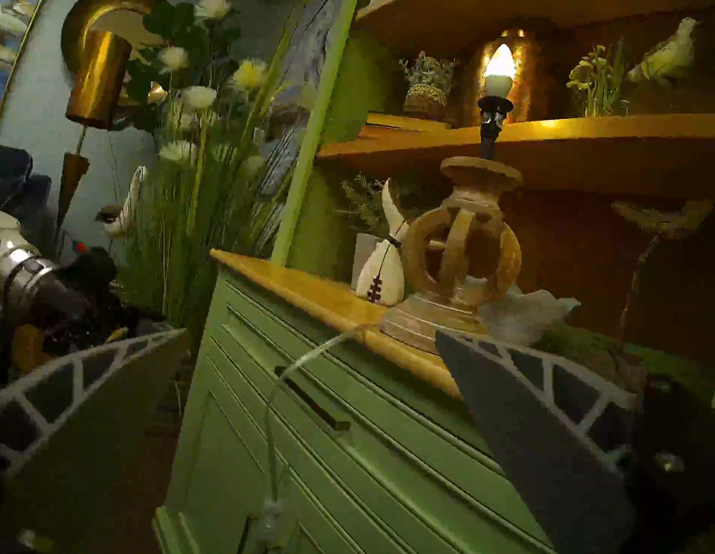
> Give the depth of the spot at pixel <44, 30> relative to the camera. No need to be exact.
144 cm from the camera.
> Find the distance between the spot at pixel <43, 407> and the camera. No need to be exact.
6 cm from the camera.
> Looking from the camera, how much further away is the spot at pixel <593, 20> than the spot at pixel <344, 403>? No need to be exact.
18 cm behind.
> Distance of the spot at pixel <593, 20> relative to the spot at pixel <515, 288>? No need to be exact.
Just about 60 cm.
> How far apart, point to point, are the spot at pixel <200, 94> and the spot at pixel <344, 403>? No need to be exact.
108 cm
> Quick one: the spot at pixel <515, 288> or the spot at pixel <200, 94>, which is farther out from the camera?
The spot at pixel <200, 94>, I'd say.
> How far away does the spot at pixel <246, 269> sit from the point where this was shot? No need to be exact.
Roughly 69 cm from the viewpoint.
